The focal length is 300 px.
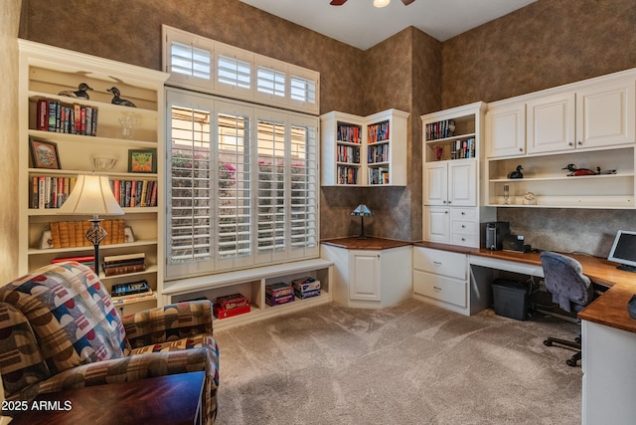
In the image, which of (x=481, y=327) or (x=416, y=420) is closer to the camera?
(x=416, y=420)

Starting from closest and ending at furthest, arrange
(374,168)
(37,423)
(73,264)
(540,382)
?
(37,423) < (73,264) < (540,382) < (374,168)

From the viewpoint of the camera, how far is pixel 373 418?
5.88 ft

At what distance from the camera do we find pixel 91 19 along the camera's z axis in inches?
103

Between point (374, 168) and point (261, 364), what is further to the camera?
point (374, 168)

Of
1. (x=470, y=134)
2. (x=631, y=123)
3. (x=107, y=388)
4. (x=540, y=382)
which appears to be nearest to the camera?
(x=107, y=388)

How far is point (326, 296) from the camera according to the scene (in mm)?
3801

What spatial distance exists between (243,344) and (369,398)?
1.23 m

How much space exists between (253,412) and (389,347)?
4.24 ft

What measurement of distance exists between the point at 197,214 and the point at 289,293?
52.8 inches

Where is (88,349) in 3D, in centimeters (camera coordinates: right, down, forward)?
(-101, 60, 133)

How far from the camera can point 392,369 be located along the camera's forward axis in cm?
230

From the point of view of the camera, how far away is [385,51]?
4.18m

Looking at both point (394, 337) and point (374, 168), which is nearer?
point (394, 337)

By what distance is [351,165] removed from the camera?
163 inches

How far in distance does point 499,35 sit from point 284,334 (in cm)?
419

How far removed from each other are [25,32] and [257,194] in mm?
2254

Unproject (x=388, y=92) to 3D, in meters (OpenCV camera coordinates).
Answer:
(0.96, -1.65, 4.16)

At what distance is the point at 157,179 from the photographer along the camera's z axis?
262 centimetres

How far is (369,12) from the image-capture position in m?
3.57

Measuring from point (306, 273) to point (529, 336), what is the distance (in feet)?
7.97

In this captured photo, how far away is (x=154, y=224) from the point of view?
2.82 m

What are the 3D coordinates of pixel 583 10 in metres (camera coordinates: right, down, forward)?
(2.66, -2.02, 3.04)
